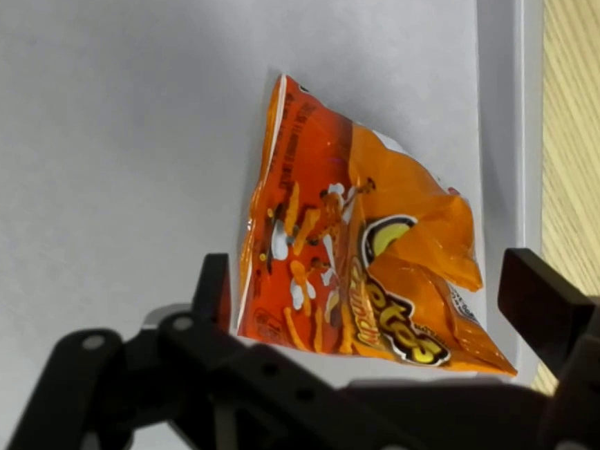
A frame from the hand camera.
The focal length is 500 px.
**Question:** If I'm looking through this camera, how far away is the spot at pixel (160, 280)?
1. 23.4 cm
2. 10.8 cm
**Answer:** 1

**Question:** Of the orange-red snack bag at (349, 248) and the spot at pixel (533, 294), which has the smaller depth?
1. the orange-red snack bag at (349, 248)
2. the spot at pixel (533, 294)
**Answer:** 2

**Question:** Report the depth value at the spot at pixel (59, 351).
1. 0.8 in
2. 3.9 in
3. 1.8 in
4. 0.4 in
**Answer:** 2

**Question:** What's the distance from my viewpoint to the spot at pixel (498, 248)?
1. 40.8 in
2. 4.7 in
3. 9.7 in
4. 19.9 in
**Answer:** 3

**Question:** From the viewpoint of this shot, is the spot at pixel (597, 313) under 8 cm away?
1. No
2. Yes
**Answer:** 1

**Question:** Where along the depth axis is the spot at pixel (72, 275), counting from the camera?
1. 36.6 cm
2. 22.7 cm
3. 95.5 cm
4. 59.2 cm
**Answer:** 2

